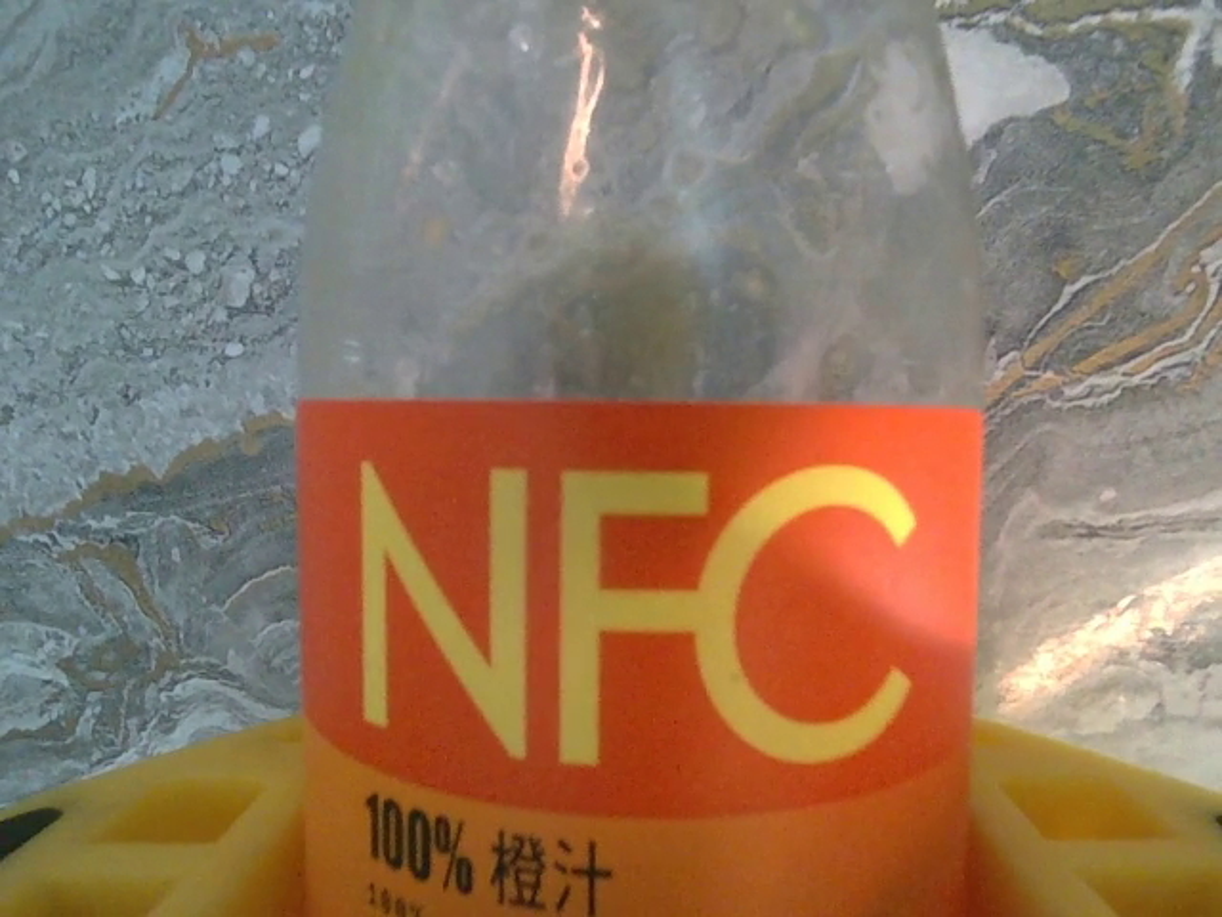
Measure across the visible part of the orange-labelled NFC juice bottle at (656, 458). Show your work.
Actual span ≈ 5.6 cm
Endpoints: (300, 458), (980, 458)
Span in the image = 980 - 300 = 680 px
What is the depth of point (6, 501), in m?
0.117
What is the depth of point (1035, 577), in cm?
9.4
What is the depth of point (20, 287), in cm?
11.1
